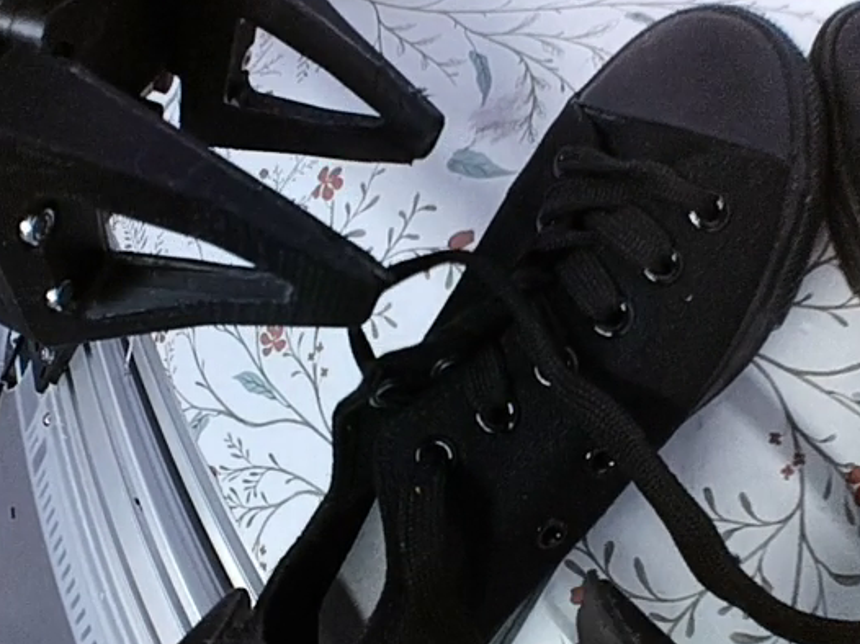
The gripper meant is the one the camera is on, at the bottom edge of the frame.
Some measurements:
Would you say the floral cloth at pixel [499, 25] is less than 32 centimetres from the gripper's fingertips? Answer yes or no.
yes

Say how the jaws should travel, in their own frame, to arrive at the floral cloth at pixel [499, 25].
Go 4 centimetres right, 12 centimetres up and 21 centimetres forward.

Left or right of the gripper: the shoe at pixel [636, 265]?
Hmm, right.

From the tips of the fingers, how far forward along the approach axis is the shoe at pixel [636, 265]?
That'd be 5 centimetres.

